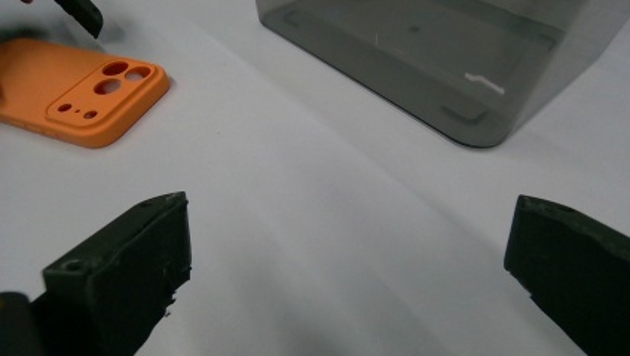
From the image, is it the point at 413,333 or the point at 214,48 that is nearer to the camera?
the point at 413,333

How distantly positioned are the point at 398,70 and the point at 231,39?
0.457 ft

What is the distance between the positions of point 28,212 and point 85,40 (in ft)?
0.60

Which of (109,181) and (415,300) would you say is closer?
(415,300)

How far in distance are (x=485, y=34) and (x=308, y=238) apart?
0.22 m

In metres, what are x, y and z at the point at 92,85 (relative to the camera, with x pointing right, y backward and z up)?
(-0.145, -0.209, 0.061)

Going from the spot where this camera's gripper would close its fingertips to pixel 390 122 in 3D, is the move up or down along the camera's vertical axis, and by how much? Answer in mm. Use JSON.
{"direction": "up", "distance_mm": 40}

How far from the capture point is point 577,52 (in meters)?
0.18

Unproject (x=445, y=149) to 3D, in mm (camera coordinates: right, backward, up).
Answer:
(73, -180, 16)

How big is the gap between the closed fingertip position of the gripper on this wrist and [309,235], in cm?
4.6

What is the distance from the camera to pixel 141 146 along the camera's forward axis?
194 millimetres

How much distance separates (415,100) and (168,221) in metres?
0.17

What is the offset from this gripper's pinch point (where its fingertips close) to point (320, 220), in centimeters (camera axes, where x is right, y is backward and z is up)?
(-0.6, -4.4, -1.4)

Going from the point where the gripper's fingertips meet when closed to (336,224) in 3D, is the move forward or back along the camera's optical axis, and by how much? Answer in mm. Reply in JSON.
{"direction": "forward", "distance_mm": 42}

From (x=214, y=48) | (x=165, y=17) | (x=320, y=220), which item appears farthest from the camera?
(x=165, y=17)

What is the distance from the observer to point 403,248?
0.477ft

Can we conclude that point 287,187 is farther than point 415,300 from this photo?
Yes

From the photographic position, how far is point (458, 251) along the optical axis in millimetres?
143

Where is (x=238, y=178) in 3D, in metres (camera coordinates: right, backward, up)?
(-0.041, -0.174, 0.000)

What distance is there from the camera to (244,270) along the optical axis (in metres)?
0.14

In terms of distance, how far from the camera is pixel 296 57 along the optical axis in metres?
0.24

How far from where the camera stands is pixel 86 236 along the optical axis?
0.512 ft

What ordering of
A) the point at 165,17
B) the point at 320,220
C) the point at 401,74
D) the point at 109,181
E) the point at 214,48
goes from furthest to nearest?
the point at 165,17 > the point at 214,48 > the point at 401,74 > the point at 109,181 > the point at 320,220

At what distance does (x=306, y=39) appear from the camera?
25.6cm

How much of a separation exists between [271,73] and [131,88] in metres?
0.09

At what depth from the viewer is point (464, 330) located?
12.4cm
